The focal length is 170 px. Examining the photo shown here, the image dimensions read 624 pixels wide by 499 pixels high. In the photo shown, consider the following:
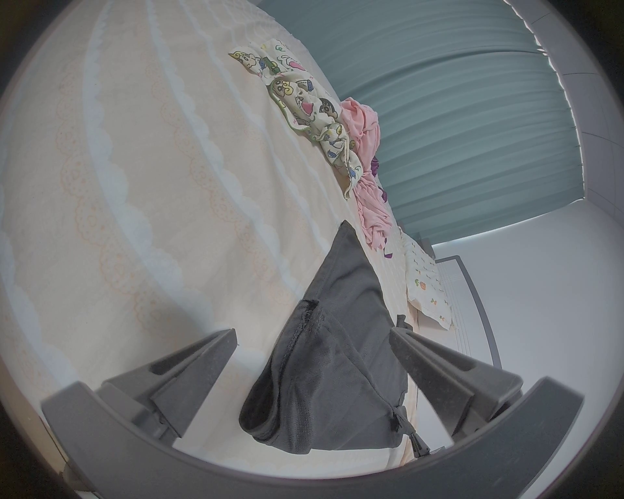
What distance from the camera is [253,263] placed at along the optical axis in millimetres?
124

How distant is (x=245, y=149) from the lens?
0.139m

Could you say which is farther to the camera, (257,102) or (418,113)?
(418,113)

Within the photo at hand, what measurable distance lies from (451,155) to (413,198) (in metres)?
0.527

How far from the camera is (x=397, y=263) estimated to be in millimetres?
733

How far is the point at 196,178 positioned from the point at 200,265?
0.201 feet

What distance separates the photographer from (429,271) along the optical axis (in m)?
0.984

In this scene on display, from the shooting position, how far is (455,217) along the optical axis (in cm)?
130.2

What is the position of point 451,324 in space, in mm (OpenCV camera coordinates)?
(803, 425, 747)

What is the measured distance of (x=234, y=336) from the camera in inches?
3.58

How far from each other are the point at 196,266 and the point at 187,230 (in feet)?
0.075

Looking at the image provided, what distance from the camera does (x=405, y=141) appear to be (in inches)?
45.53

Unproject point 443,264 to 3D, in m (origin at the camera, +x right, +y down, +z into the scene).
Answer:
(1.091, 0.117, 1.173)

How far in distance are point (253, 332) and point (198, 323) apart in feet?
0.133

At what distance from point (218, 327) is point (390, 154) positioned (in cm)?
164.5

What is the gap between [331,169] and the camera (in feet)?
1.020

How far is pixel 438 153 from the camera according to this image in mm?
1085

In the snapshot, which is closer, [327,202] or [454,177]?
[327,202]

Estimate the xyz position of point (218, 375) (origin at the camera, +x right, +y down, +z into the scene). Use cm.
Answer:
(-4.8, 6.5, 6.8)

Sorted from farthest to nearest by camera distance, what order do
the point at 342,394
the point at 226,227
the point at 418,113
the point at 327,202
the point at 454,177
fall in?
1. the point at 454,177
2. the point at 418,113
3. the point at 327,202
4. the point at 342,394
5. the point at 226,227

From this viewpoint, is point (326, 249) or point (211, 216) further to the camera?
point (326, 249)

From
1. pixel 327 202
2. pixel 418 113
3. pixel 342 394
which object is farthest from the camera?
pixel 418 113

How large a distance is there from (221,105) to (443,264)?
1596 millimetres
